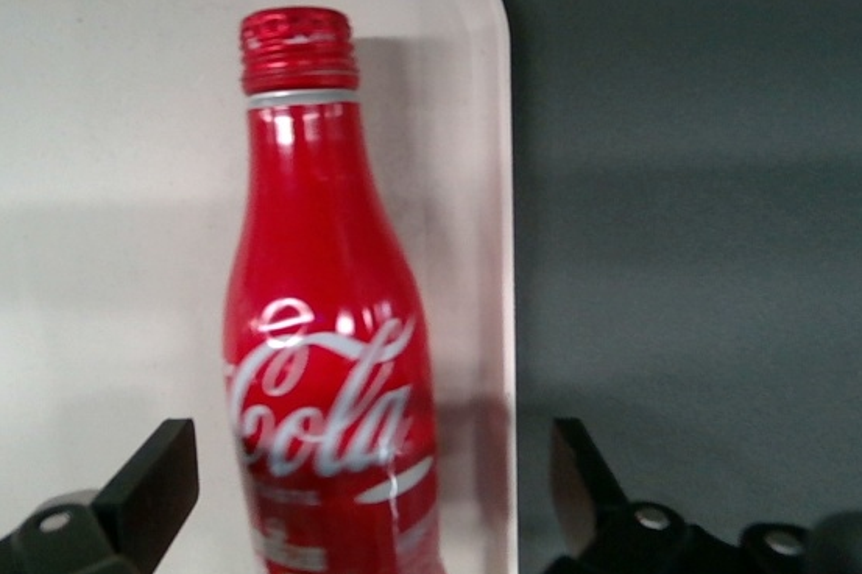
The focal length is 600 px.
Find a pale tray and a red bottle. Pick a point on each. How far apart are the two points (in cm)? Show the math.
Pale tray: at (53, 161), depth ≈ 18.4 cm
Red bottle: at (328, 365), depth ≈ 13.0 cm
Difference in the image plane ≈ 10.5 cm
Depth difference = 18.4 - 13.0 = 5.4 cm
Total distance = sqrt(difference in the image plane^2 + depth difference^2) = sqrt(10.5^2 + 5.4^2) = 11.8 cm
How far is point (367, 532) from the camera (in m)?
0.136
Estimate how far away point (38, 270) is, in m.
0.188
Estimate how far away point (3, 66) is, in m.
0.181
